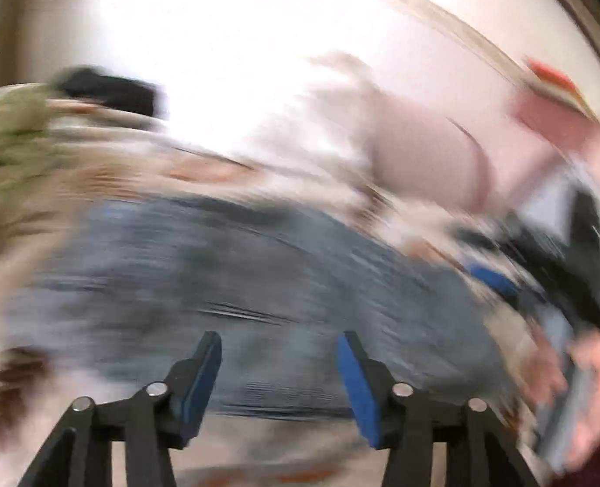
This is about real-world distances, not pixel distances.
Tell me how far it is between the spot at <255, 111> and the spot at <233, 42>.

The straight-line distance between the spot at <255, 111> and the spot at <233, 42> is 21.2 centimetres.

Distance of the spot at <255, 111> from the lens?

The spot at <255, 111> lies at roughly 41.0 centimetres from the camera.

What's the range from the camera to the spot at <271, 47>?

The depth of the spot at <271, 47> is 44.5 centimetres.

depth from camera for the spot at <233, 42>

The camera is separated from the spot at <233, 42> by 43.4 centimetres.

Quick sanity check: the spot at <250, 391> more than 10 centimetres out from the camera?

Yep

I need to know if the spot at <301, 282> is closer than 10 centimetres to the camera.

Nope

